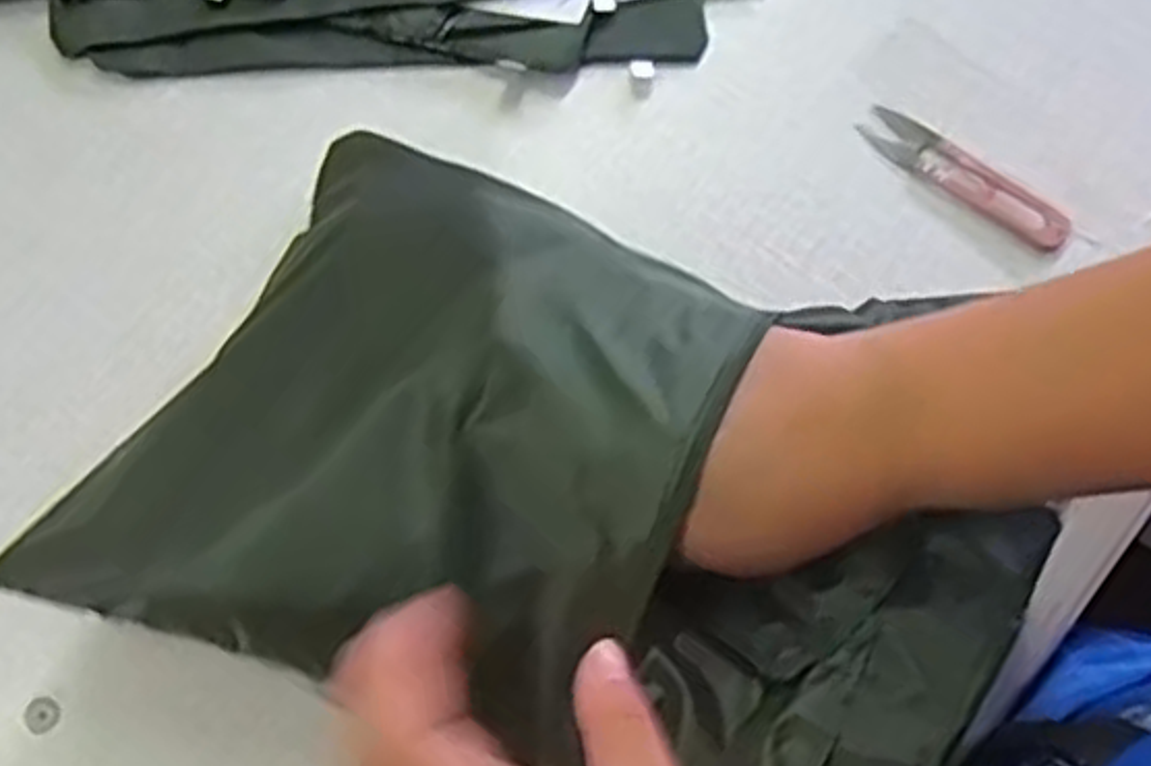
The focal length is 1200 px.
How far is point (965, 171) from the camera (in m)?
0.55
